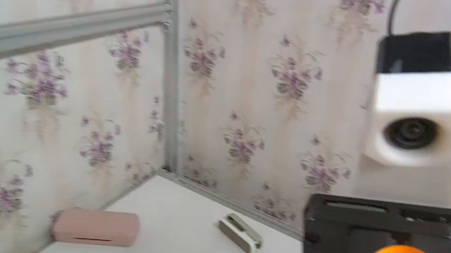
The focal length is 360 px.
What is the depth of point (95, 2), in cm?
69.9
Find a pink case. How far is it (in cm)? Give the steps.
Position in the image: (79, 226)
Edge pixels: (53, 224), (138, 230)
Apparent size = √((138 − 53)² + (230 − 224)²) = 85 px
Actual size ≈ 17.1 cm
Depth = focal length × actual size / apparent size = 360 × 17.1 / 85 = 72.4 cm
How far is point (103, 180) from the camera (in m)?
0.846
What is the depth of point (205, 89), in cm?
91.0
